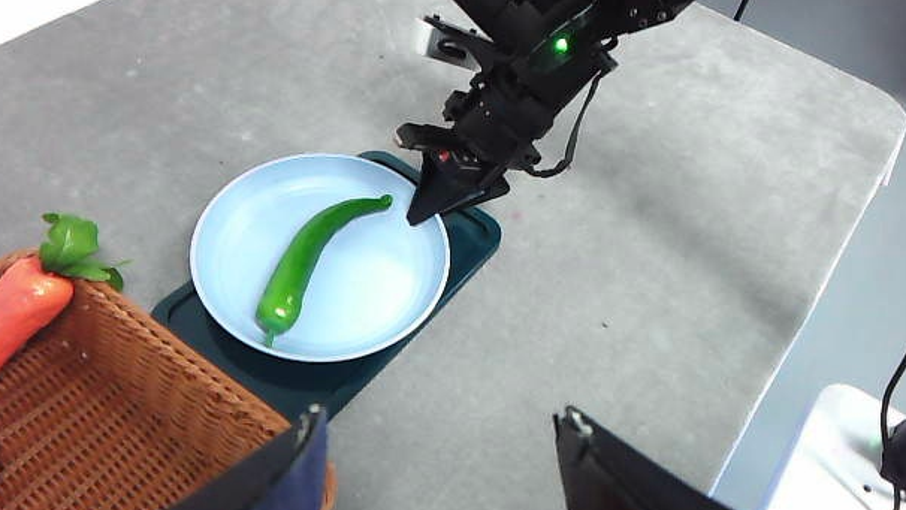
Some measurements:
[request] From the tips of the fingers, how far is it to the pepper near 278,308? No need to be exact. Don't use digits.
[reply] three hundred eighty-five millimetres
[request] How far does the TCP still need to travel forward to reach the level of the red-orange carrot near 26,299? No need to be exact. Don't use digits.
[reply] two hundred eighty-nine millimetres
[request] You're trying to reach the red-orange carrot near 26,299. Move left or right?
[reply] left
